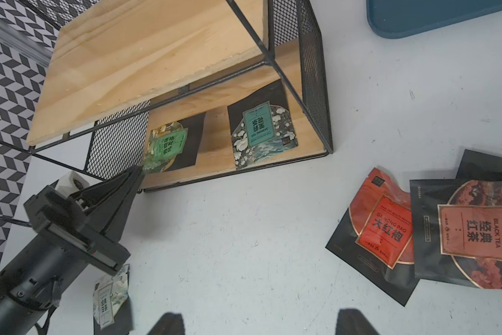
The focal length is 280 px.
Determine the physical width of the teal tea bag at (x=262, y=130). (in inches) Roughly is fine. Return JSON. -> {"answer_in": 3}
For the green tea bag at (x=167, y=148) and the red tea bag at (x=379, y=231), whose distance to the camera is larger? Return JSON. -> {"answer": "green tea bag"}
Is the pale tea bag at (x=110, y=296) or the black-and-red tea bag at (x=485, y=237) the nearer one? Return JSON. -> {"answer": "black-and-red tea bag"}
